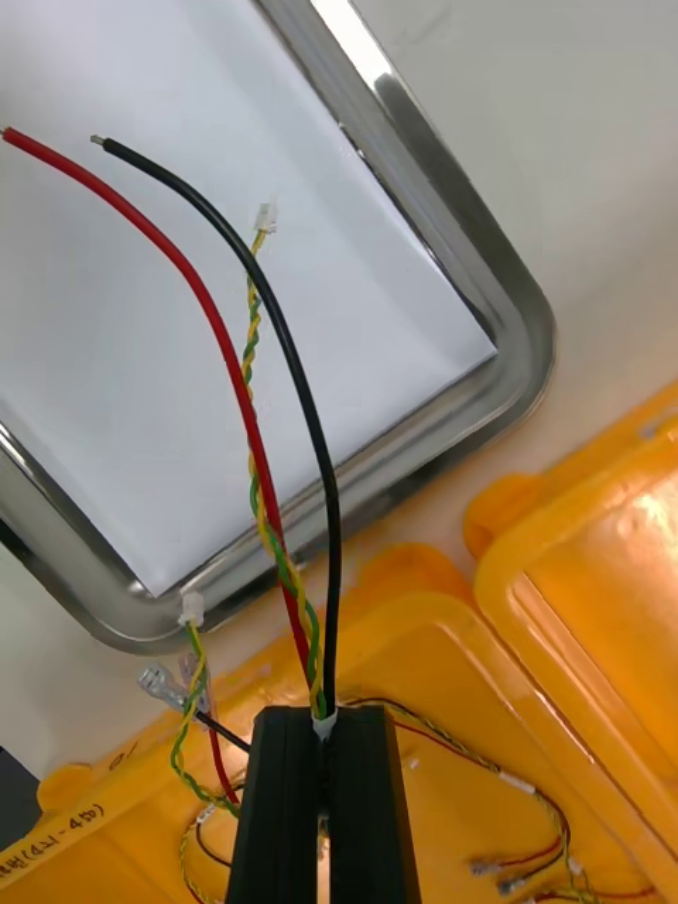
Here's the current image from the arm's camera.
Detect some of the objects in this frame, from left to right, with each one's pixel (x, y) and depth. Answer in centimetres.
- metal tray: [387, 127]; 20.8 cm
- orange plastic bin: [577, 575]; 28.2 cm

